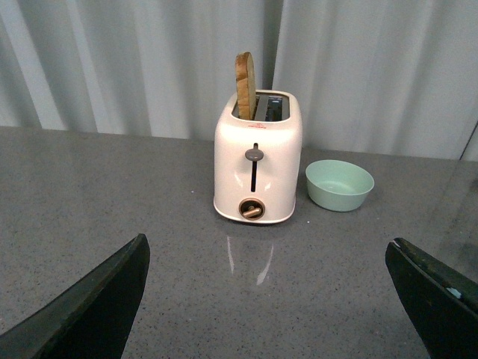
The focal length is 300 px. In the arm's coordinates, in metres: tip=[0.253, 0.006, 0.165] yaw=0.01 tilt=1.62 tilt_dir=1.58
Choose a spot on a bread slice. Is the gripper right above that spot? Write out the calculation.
Bread slice: pixel (246, 87)
Where the gripper would land: below the image
Error right in the image ≈ 0.005 m
Error up in the image ≈ 0.380 m
Image right, in the arm's axes = (cos(yaw), sin(yaw)) = (cos(0.01), sin(0.01)) = (1.000, 0.010)
Image up, in the arm's axes = (-sin(yaw), cos(yaw)) = (-0.010, 1.000)
Move = error right · image right + error up · image up = 0.005 · (1.000, 0.010) + 0.380 · (-0.010, 1.000) = (0.001, 0.380) m
New position = tip + move = (0.253, 0.006) + (0.001, 0.380) = (0.254, 0.386) m
Length of the move = √(0.001² + 0.380²) = 0.380 m
Lined up (within 0.02 m)? 0.380 ≥ 0.02, so no
